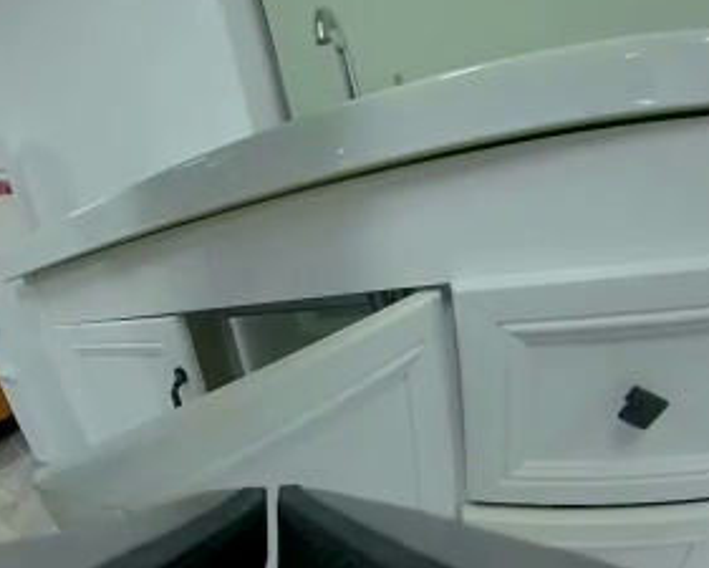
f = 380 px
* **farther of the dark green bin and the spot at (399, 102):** Not in the image.
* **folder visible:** No.
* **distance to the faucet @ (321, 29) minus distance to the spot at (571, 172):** 11.7 inches.
